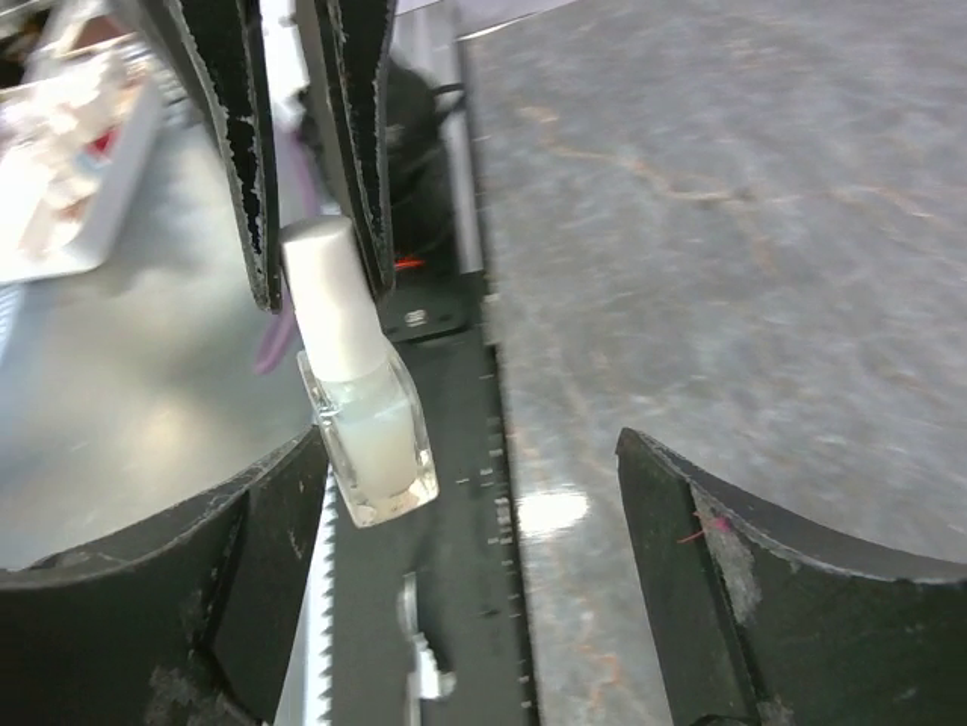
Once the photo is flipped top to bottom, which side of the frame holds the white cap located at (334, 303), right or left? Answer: Left
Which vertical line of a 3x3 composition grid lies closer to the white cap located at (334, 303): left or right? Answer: Left
